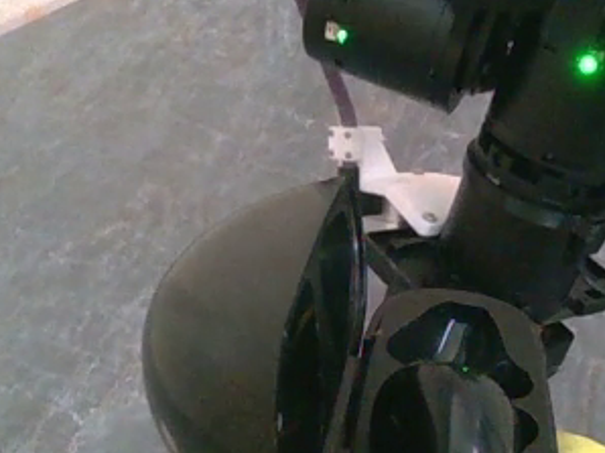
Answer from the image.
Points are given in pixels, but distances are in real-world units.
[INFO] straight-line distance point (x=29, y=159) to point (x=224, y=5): 225 millimetres.
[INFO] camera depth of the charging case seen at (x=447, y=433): 63 millimetres.
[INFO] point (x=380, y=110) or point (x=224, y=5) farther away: Point (x=224, y=5).
